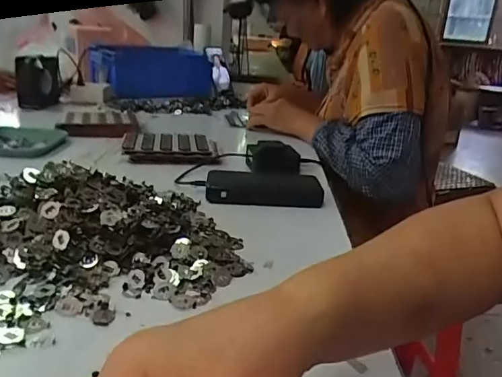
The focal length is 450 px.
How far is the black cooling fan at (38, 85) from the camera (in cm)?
103.0
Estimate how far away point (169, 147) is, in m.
0.754
